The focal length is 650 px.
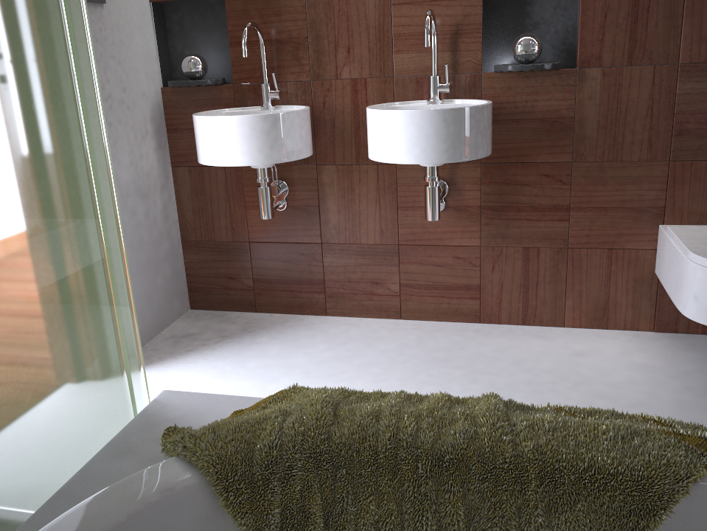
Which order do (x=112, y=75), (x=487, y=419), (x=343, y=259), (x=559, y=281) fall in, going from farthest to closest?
(x=343, y=259) → (x=559, y=281) → (x=112, y=75) → (x=487, y=419)

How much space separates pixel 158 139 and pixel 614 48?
5.62 ft

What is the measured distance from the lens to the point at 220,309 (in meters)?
2.85

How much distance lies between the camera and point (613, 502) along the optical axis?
848mm

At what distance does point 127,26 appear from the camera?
237 cm

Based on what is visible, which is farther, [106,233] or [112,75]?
[112,75]

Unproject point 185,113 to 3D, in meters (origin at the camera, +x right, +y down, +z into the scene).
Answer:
(-0.67, -0.61, 2.61)

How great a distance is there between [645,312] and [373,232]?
1053 mm

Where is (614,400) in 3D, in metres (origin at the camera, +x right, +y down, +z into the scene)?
(0.79, 0.41, 1.98)

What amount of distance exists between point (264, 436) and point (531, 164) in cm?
171

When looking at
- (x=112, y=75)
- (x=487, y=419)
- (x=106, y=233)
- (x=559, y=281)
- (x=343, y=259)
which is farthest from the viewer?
(x=343, y=259)

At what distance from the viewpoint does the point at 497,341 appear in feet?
7.95

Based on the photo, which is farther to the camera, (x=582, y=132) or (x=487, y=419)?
(x=582, y=132)

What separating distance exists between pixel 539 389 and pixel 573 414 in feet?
3.54

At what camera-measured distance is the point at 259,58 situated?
2.47 metres

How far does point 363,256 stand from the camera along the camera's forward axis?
8.58 ft

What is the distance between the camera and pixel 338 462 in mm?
927

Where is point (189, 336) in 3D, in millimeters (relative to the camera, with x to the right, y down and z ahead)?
(-656, 284, 2609)

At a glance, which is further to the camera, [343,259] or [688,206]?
[343,259]

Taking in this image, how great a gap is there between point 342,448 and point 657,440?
0.43 m

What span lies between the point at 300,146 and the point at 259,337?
78cm

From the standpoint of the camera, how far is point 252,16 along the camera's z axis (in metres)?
2.43

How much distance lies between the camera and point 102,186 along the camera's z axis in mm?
1055
